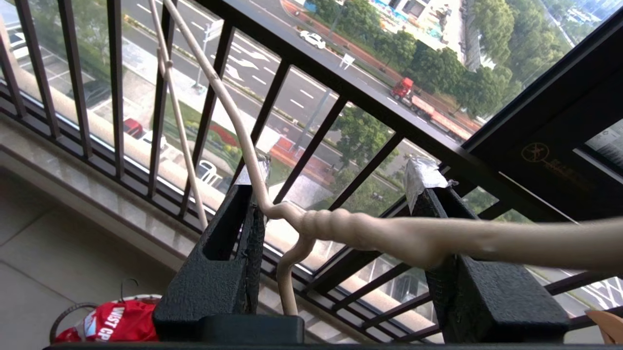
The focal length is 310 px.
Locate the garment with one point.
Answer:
(119, 321)

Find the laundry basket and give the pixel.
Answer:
(65, 316)

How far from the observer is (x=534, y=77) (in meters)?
0.513
